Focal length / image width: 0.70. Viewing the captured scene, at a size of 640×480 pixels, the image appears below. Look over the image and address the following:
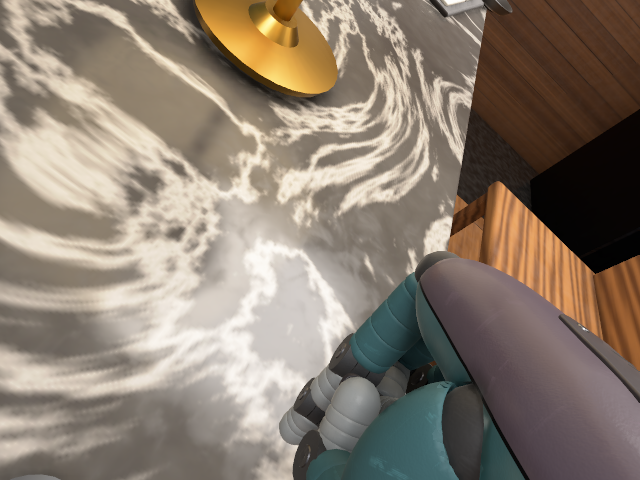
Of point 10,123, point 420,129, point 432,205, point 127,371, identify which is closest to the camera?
point 127,371

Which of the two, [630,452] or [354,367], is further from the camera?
[354,367]

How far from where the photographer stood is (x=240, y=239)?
383 millimetres

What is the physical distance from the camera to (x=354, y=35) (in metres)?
0.734

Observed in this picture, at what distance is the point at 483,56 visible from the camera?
290.9 cm

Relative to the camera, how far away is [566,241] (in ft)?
7.783

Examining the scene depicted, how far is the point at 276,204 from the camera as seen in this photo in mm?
430

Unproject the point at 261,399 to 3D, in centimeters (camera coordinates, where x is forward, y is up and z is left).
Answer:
(32.2, -11.4, 4.2)

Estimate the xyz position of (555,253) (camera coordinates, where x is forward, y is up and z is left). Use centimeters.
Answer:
(140.9, -4.2, -73.6)

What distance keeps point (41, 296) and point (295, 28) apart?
1.359 feet

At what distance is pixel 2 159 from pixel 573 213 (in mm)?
2706

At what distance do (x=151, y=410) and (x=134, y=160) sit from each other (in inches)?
7.60

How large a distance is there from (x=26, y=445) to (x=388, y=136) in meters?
0.531

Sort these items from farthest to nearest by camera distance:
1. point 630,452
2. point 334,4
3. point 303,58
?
point 334,4 > point 303,58 > point 630,452

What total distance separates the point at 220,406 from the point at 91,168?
197 mm

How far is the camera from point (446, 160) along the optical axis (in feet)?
2.305

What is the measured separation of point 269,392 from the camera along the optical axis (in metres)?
0.328

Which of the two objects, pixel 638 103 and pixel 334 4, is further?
pixel 638 103

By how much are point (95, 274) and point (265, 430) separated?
15.6 centimetres

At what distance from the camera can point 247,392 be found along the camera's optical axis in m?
0.318

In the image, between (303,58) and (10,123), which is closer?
(10,123)

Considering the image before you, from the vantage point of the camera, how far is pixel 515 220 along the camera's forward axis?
53.31 inches

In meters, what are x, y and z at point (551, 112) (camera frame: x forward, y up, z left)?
(2.994, 0.847, -1.537)
